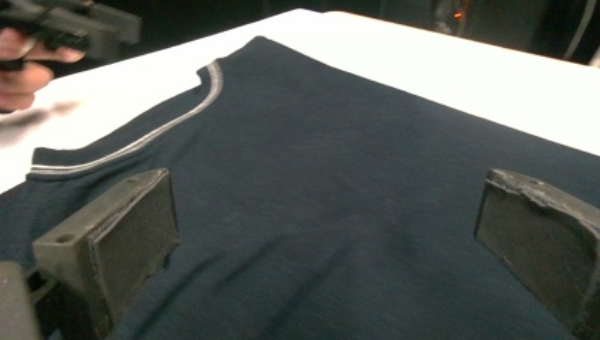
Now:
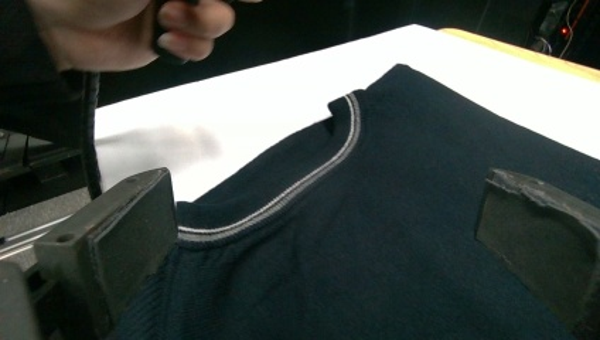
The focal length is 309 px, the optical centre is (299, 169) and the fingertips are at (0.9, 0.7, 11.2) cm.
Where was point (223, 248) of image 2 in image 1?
[79, 178]
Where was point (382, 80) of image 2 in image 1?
[242, 49]
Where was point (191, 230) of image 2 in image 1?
[48, 167]
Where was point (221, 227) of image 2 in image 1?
[79, 164]
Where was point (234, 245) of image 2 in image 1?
[89, 176]
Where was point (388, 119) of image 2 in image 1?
[249, 81]
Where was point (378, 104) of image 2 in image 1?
[238, 69]
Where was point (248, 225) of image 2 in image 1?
[104, 162]
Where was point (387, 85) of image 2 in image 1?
[246, 54]
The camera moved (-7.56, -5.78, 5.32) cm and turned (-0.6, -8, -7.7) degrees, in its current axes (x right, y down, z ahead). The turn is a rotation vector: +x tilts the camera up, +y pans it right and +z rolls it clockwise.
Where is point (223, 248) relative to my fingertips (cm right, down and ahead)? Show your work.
Match in image 1: (79, 178)
Lens distortion: small
Without the rotation = (79, 178) rotated by (0.6, 8, 7.7) degrees = (139, 150)
Shift in y = 150 − 248 = -98 px
Pixels from centre = 150 − 169 = -19 px
Depth = (focal length × move down − pixels from centre × move ahead) ÷ shift = (309 × (-5.78) − (-19) × 5.32) ÷ (-98) = (-1786.02 − (-101.08)) ÷ (-98) = -1684.94 ÷ (-98) = 17.2 cm
Right of the camera = (x − centre x) × depth ÷ focal length = (223 − 299) × 17.2 ÷ 309 = -4.2 cm
Down from the camera = (y − centre y) × depth ÷ focal length = (248 − 169) × 17.2 ÷ 309 = 4.4 cm
From the fingertips = (right, down, depth) − fingertips = (-4.2, 4.4, 17.2) − (0.9, 0.7, 11.2) = (-5.1, 3.7, 6.0) cm
If I closed now, would that point be between the fingertips? no
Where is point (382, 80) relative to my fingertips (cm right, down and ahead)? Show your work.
Match in image 1: (242, 49)
Lens distortion: small
Without the rotation = (242, 49) rotated by (0.6, 8, 7.7) degrees = (302, 43)
Shift in x = 302 − 382 = -80 px
Pixels from centre = 302 − 299 = 3 px
Depth = (focal length × move right − pixels from centre × move ahead) ÷ shift = (309 × (-7.56) − 3 × 5.32) ÷ (-80) = (-2336.04 − 15.96) ÷ (-80) = -2352 ÷ (-80) = 29.4 cm
Right of the camera = (x − centre x) × depth ÷ focal length = (382 − 299) × 29.4 ÷ 309 = 7.9 cm
Down from the camera = (y − centre y) × depth ÷ focal length = (80 − 169) × 29.4 ÷ 309 = -8.5 cm
From the fingertips = (right, down, depth) − fingertips = (7.9, -8.5, 29.4) − (0.9, 0.7, 11.2) = (7.0, -9.2, 18.2) cm
If I closed now, would that point be between the fingertips? no
